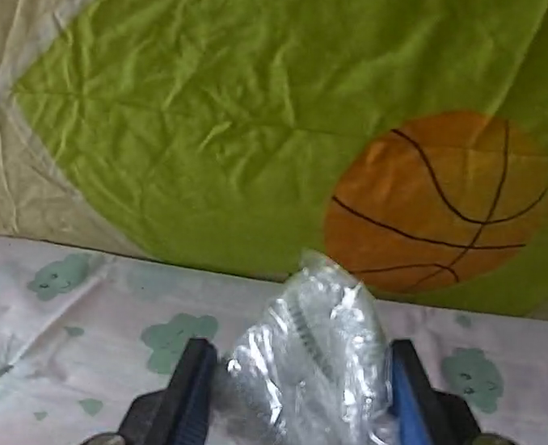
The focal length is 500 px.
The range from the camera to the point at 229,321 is 12.9 inches.
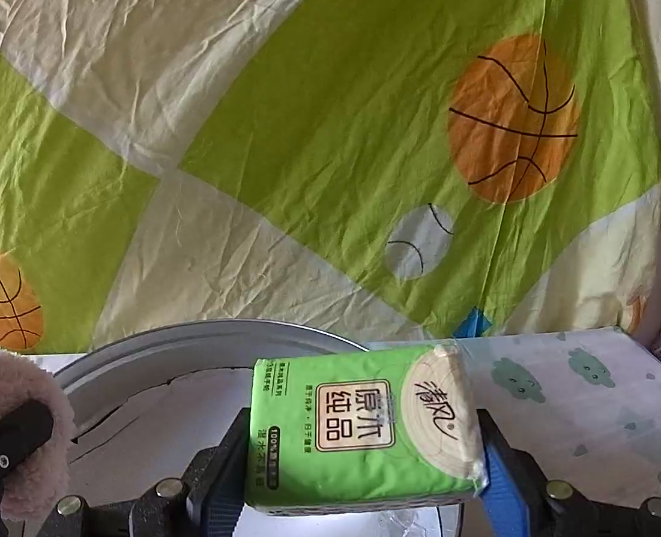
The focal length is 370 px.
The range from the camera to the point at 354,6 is 9.3 inches.
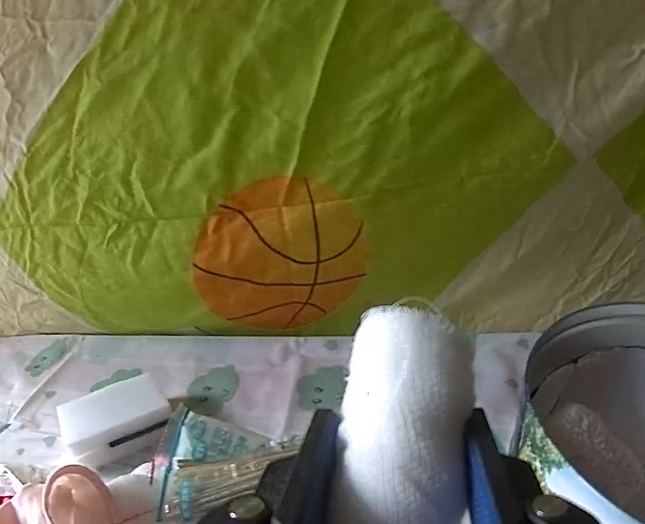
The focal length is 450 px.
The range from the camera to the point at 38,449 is 10.8 inches.
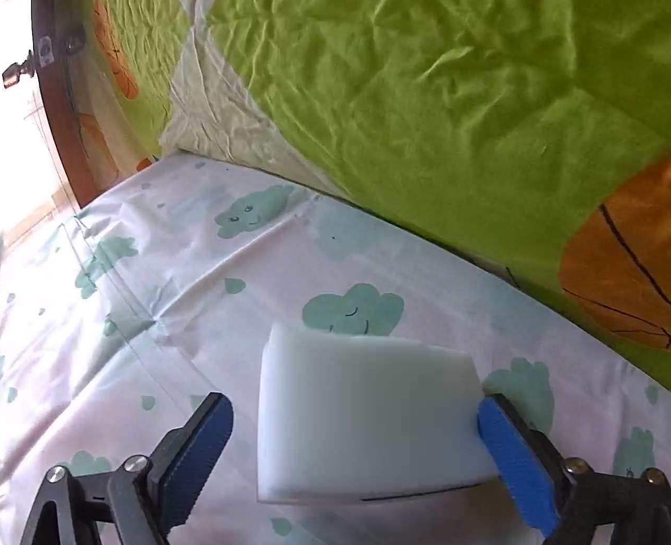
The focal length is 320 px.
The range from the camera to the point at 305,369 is 4.4 inches.
